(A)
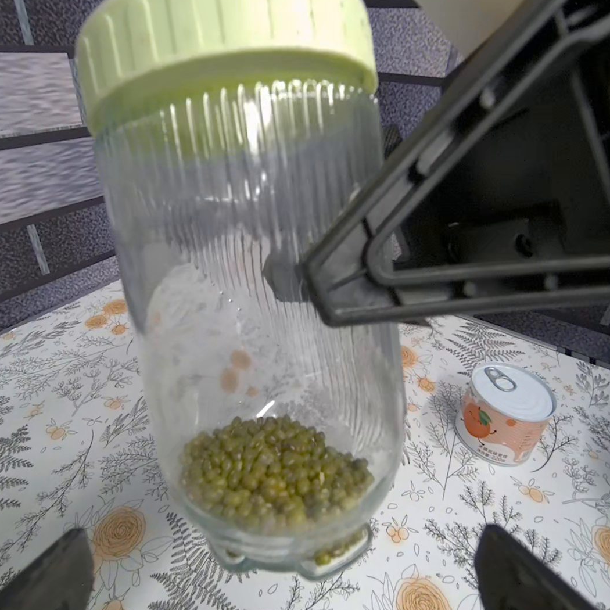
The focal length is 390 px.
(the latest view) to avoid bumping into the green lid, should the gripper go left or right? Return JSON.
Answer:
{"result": "right"}
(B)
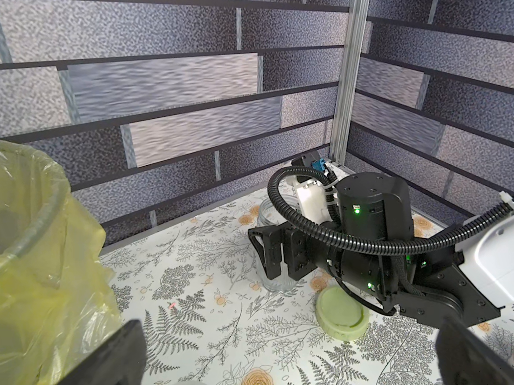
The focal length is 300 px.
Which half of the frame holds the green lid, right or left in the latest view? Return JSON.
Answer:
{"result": "right"}
